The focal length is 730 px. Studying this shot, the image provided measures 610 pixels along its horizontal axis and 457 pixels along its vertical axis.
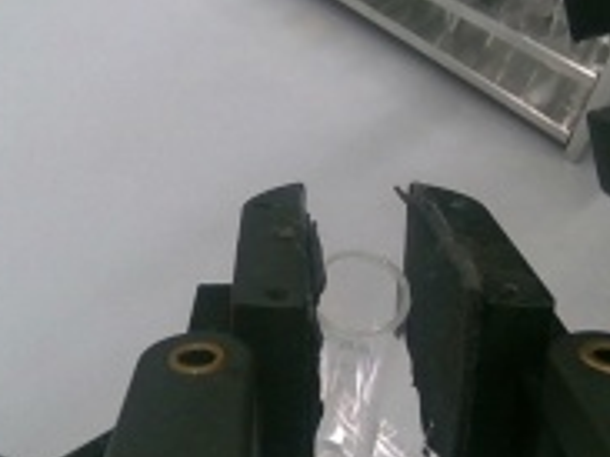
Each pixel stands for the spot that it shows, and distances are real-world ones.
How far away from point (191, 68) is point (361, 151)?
0.095 m

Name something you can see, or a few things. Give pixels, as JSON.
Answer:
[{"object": "clear open-topped test tube", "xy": [361, 315]}]

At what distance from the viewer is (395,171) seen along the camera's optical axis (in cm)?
30.8

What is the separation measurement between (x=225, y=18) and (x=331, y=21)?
0.181 ft

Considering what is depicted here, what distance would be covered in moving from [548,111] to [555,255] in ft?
0.230

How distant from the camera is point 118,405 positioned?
23.1cm

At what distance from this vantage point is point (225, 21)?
371 mm

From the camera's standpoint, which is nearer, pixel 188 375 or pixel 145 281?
pixel 188 375

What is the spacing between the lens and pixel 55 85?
1.091 feet

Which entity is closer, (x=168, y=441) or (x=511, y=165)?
(x=168, y=441)

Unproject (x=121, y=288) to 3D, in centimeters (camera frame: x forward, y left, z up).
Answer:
(26.1, 6.7, -2.2)

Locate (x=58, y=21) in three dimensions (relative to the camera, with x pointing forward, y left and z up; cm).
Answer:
(36.4, 12.5, 10.5)

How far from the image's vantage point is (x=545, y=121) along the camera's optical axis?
31.7cm

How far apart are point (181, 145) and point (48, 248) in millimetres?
74

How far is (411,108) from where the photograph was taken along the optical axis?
33.5cm

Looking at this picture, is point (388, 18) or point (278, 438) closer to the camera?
point (278, 438)

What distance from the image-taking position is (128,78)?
33.8 cm

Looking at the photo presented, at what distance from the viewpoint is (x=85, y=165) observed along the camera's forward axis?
30.0cm
